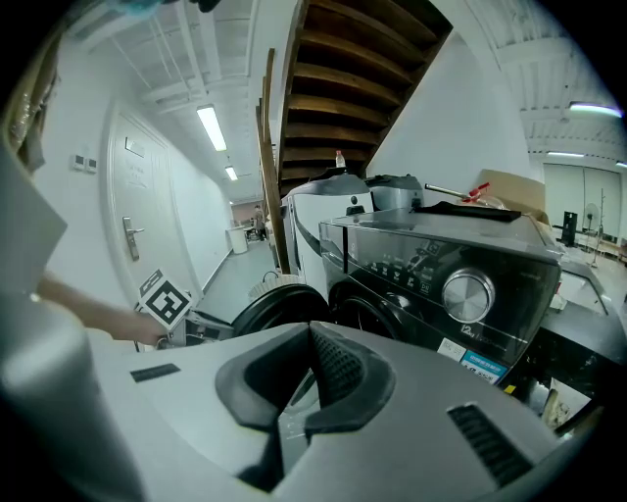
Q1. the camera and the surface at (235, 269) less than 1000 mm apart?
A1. Nope

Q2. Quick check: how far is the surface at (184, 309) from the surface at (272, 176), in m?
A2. 1.769 m

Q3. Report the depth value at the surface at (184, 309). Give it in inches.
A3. 7.1 in

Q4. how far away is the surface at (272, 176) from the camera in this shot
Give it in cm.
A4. 164.7 cm

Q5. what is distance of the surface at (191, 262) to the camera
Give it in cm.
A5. 169.5 cm

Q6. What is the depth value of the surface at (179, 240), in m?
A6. 1.491 m

